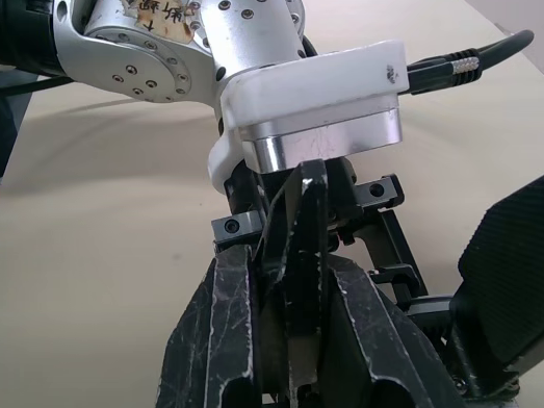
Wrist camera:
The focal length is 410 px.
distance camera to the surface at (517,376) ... 9.4 centimeters
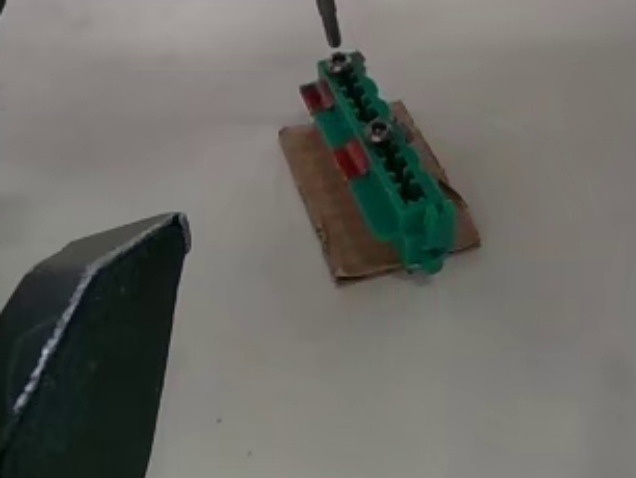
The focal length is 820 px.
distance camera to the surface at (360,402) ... 13.4 centimeters
